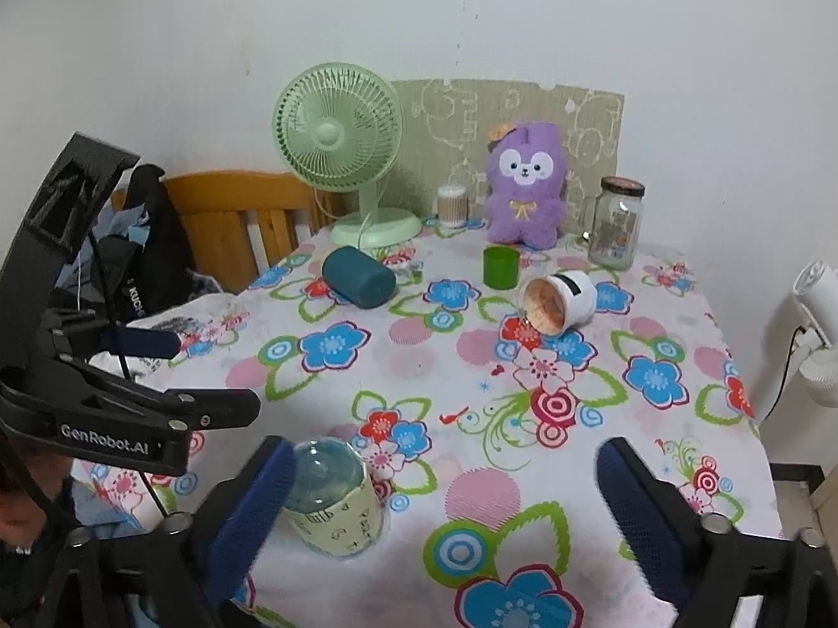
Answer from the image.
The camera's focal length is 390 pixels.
Prompt: Is it correct to say that the purple plush sits farther from the camera than the white cup at pixel (560, 303)?
Response: yes

Prompt: A tally swapped the sizes of the two items. Which item, the teal cylinder at pixel (359, 277) or the purple plush, did it record as the small one?
Response: the purple plush

Prompt: From which side of the photo should a sideways-moving cover start so that the green fan stays visible longer than the jar, left or right?
Response: right

Prompt: Suppose the gripper picks items starting from the bottom of the frame and working up. Which of the white cup at pixel (560, 303) or the green fan does it pick first?
Response: the white cup

Prompt: Dragging the mouse pointer from the jar to the teal cylinder at pixel (359, 277) in this image, which way would it move, left or right?
Response: left

Prompt: If the green fan is dragged toward the green cup at pixel (500, 268), which side of the green fan trails, left or right?
Response: left

